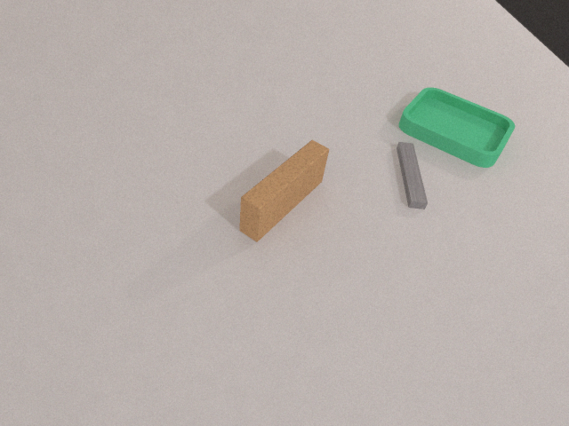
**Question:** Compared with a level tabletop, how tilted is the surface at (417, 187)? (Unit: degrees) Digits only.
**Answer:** 0

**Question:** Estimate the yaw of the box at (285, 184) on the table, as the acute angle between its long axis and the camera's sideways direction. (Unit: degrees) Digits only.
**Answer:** 53

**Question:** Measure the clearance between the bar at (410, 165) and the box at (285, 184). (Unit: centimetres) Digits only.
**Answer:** 5.8

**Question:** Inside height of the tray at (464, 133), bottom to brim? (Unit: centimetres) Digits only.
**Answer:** 0.8

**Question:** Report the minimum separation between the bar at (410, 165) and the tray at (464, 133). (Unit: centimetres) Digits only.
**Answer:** 1.6

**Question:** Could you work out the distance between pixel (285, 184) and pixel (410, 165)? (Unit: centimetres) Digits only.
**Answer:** 10.9

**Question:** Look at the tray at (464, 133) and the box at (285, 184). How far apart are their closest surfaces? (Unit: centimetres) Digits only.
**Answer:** 9.5

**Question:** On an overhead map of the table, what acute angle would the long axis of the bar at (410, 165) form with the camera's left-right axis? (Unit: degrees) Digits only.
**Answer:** 87

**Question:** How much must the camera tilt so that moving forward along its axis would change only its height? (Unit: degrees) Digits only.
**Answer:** 43

